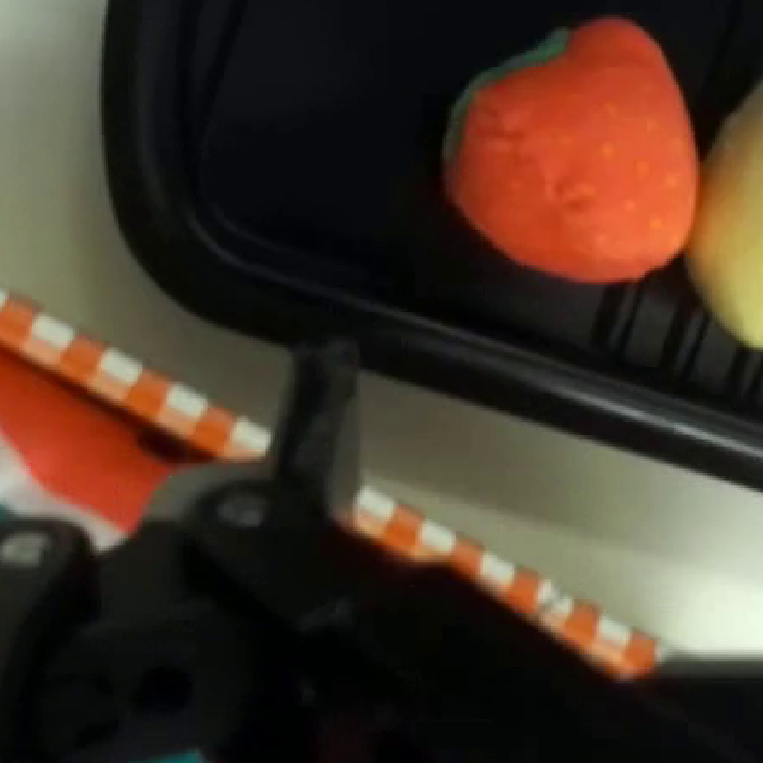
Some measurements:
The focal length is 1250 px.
### Suppose the watermelon-slice toy @ (5, 422) was accidentally set down in the red strawberry toy @ (579, 157)'s spot. To return it, should it go left or right in this view?
Left

### Taking min over x of the image's centre point and the watermelon-slice toy @ (5, 422), which would be picked, the centre or the object?
The object

### After a horizontal flip (left swapped with right), which half of the image would the red strawberry toy @ (579, 157) be in, right or left?
Left

